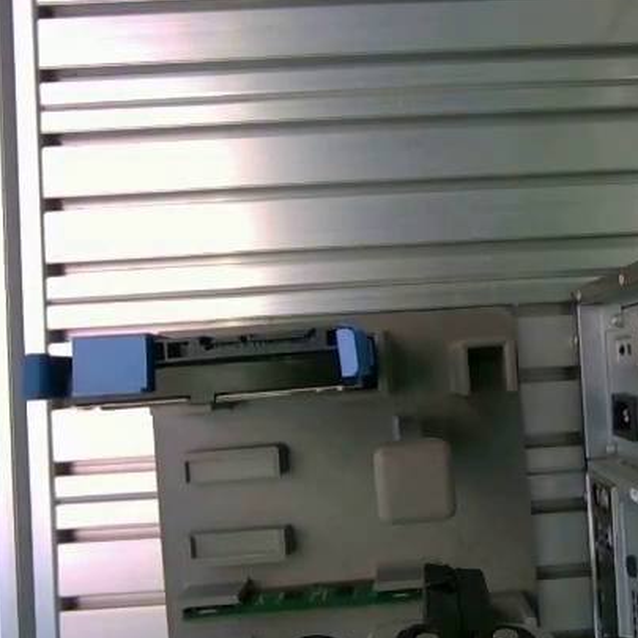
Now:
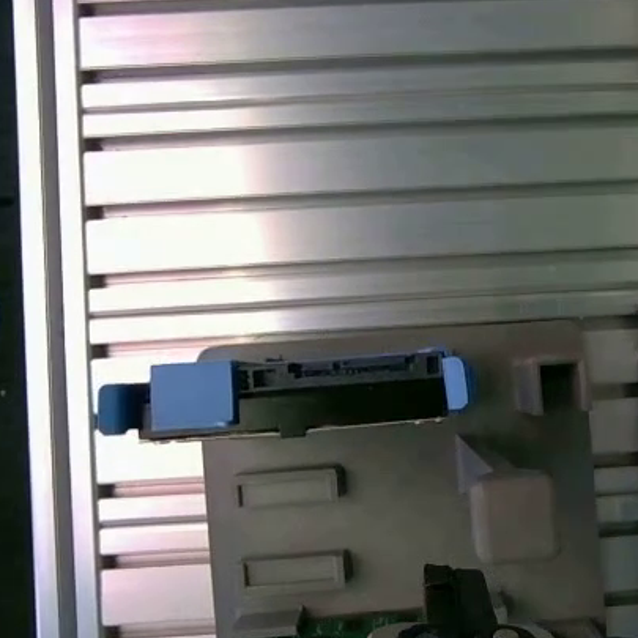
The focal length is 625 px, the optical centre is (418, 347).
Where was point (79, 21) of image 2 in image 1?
[38, 22]
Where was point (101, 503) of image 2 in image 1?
[58, 480]
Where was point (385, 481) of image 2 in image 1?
[326, 459]
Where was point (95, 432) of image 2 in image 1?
[51, 412]
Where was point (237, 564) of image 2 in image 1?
[184, 538]
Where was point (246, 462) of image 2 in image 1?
[193, 440]
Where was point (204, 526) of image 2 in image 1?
[155, 502]
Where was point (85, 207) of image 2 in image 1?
[44, 199]
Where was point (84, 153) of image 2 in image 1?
[42, 148]
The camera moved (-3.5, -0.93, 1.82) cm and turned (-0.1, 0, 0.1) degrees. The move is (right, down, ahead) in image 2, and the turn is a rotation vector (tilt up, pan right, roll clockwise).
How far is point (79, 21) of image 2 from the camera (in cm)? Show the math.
Same point in image 1: (38, 22)
Lens distortion: small
Without the rotation = (38, 22) rotated by (0.1, 0, -0.1) degrees = (37, 21)
Shift in x = 37 - 79 = -42 px
Pixels from centre = 37 - 418 = -381 px
Depth = (focal length × move right - pixels from centre × move ahead) / shift = (625 × (-3.5) - (-381) × 1.82) / (-42) = (-2187.5 - (-693.42)) / (-42) = -1494.08 / (-42) = 35.6 cm
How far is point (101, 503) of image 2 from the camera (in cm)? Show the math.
Same point in image 1: (58, 480)
Lens distortion: small
Without the rotation = (58, 480) rotated by (0.1, 0, -0.1) degrees = (58, 479)
Shift in x = 58 - 101 = -43 px
Pixels from centre = 58 - 418 = -360 px
Depth = (focal length × move right - pixels from centre × move ahead) / shift = (625 × (-3.5) - (-360) × 1.82) / (-43) = (-2187.5 - (-655.2)) / (-43) = -1532.3 / (-43) = 35.6 cm
